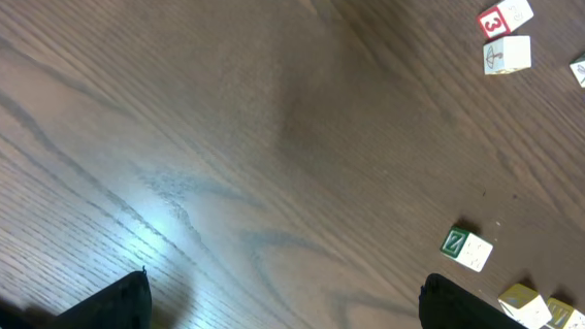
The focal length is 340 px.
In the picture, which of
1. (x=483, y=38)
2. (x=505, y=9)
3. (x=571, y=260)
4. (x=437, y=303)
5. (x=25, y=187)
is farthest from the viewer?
(x=571, y=260)

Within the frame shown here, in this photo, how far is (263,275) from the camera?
32.6cm

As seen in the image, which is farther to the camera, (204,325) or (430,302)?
(204,325)

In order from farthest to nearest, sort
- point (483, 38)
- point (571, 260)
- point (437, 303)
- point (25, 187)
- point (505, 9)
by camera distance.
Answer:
point (571, 260), point (483, 38), point (505, 9), point (25, 187), point (437, 303)

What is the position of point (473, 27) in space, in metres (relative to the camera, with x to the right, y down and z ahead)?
(0.189, -0.143, 0.355)

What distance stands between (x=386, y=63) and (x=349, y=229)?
0.562 feet

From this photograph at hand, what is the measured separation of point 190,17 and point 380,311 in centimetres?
34.6

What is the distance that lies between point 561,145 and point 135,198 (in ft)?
1.487

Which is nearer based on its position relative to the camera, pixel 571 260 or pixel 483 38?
pixel 483 38

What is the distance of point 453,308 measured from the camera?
0.254 feet

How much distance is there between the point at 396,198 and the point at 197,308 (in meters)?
0.226

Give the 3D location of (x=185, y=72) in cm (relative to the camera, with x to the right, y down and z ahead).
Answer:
(-9.9, -8.5, 30.9)

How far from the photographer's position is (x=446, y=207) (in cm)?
35.5

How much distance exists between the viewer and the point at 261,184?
1.060 feet

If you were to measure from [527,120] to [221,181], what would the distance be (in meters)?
0.334

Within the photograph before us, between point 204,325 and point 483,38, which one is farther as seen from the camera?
point 483,38

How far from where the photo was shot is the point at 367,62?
33.7cm

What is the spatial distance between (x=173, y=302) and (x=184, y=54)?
0.234 metres

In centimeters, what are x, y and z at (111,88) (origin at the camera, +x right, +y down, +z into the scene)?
(-16.3, -6.9, 29.9)

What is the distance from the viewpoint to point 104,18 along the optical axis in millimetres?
297

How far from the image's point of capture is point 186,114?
31.0cm

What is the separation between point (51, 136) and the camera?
29.2 centimetres

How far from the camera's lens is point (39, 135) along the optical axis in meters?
0.291
